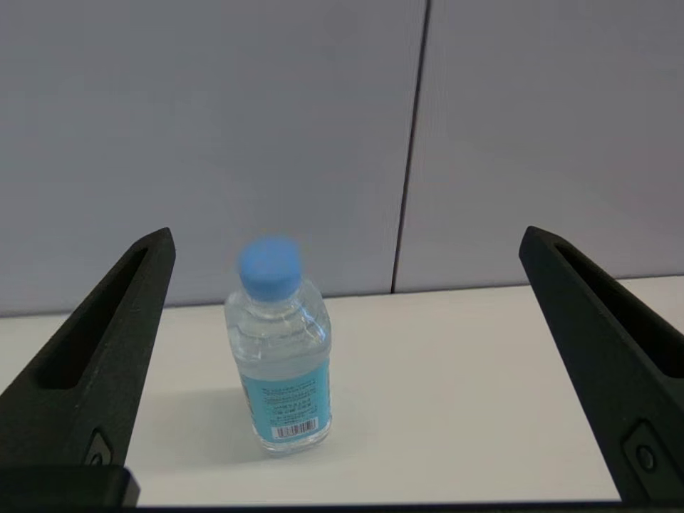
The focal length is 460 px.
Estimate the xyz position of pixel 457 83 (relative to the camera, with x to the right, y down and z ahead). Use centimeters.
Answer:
(7.7, -11.5, 31.2)

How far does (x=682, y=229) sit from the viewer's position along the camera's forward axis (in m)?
0.427

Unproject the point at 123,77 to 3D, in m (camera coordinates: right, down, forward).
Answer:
(-0.139, -0.114, 0.285)

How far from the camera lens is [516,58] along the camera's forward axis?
0.305 meters

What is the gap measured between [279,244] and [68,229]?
226mm

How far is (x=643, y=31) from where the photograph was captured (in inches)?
11.84

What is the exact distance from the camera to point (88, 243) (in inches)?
14.68

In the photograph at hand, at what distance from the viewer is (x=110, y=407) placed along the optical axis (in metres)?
0.076

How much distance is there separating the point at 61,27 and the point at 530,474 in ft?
1.381

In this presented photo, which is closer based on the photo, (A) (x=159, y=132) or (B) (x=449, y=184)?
(A) (x=159, y=132)

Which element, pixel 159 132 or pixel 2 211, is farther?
pixel 2 211

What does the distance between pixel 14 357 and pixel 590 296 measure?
0.455 metres

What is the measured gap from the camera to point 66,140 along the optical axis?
0.309 metres

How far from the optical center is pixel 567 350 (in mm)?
102

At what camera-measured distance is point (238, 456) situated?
332 millimetres

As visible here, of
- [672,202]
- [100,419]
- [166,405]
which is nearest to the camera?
[100,419]

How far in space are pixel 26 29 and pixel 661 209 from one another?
19.39 inches

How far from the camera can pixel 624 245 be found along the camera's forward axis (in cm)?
43.7

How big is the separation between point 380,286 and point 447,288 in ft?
0.224

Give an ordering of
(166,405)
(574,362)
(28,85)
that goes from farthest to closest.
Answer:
(166,405) > (28,85) > (574,362)

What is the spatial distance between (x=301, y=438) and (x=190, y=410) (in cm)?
10.1

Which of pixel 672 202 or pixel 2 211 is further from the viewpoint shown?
pixel 672 202

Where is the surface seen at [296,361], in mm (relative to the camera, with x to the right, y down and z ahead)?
(-25, 58, 251)
